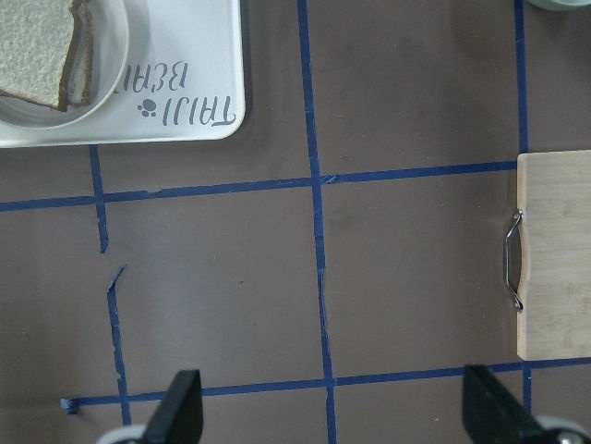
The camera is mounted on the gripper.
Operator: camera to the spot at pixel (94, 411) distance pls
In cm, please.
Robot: 50.4 centimeters
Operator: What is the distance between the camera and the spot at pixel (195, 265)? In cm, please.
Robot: 48.8 centimeters
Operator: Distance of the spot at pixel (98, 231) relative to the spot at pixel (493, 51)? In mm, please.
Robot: 479 millimeters
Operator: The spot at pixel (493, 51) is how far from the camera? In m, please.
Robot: 0.467 meters
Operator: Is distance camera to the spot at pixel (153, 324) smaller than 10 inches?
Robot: no
